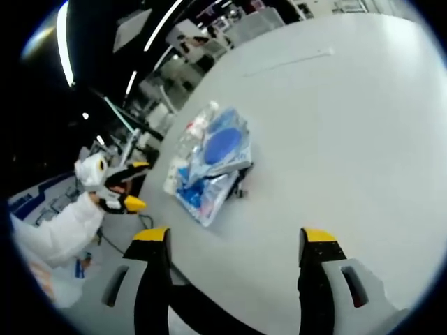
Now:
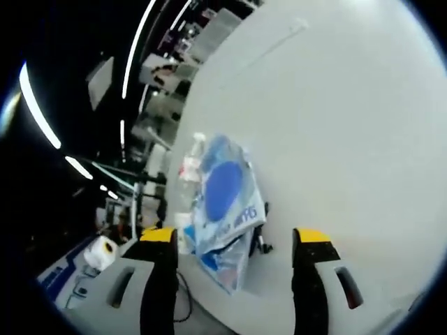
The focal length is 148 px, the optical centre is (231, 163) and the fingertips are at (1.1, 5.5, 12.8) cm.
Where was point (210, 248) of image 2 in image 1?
[203, 176]
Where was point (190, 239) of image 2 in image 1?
[182, 178]
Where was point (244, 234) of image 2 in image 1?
[231, 172]
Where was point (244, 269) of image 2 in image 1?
[220, 203]
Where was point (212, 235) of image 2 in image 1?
[206, 170]
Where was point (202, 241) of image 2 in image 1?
[195, 175]
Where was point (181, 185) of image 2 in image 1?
[185, 137]
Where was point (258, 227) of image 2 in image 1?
[242, 170]
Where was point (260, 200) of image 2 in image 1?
[249, 154]
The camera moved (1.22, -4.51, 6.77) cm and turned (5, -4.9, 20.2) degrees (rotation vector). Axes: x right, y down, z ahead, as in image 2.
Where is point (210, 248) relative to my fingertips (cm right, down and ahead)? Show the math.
Same point in image 1: (203, 176)
Lens distortion: too large to triangulate
Estimated depth: about 13.9 cm
Right of the camera: about -2.2 cm
Down from the camera: about 9.1 cm
Offset = (right, down, depth) - fingertips = (-2.2, 9.1, 13.9) - (1.1, 5.5, 12.8) = (-3.3, 3.6, 1.1) cm
Between the fingers? no
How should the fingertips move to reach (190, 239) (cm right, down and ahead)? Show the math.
Same point in image 1: (182, 178)
Lens distortion: too large to triangulate
Estimated depth: about 21.9 cm
Right of the camera: about -6.9 cm
Down from the camera: about 12.7 cm
Offset = (right, down, depth) - fingertips = (-6.9, 12.7, 21.9) - (1.1, 5.5, 12.8) = (-8.0, 7.2, 9.1) cm
Between the fingers? no
